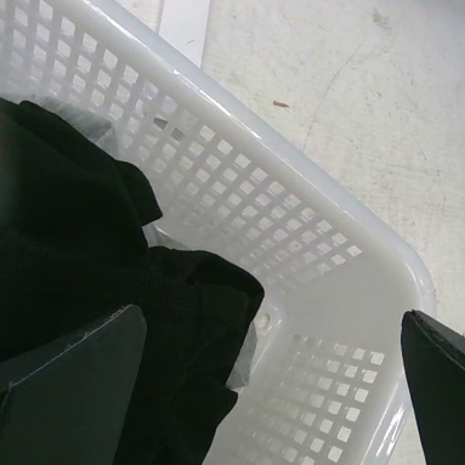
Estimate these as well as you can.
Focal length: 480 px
Q1. To center the gripper on the white basket at (325, 259), go left or right? Tell me briefly.
A1. Right.

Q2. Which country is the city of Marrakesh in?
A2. Marrakesh is in Morocco.

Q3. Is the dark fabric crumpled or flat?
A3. Crumpled

Q4. If we only count the gripper's forward direction, how far is the white basket at (325, 259) from the fingertips? Tell me briefly.
A4. Approx. 86 millimeters.

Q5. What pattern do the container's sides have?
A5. The sides have a grid of small square holes.

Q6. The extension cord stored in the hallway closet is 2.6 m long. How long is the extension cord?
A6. The extension cord is 2.6 m long.

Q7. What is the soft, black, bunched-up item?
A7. A piece of black cloth

